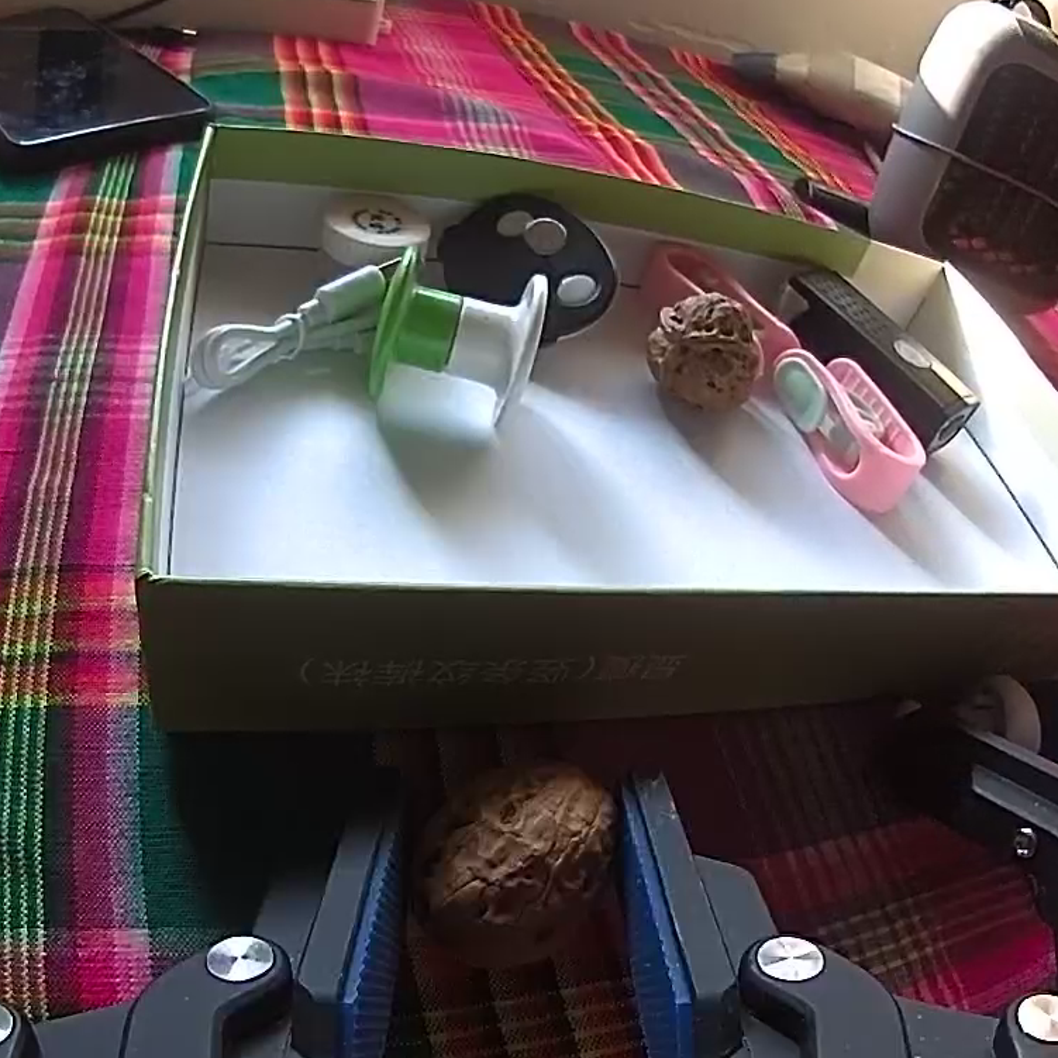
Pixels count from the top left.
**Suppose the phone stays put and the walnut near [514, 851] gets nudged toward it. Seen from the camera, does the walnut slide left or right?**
left

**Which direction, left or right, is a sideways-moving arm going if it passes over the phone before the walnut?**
right

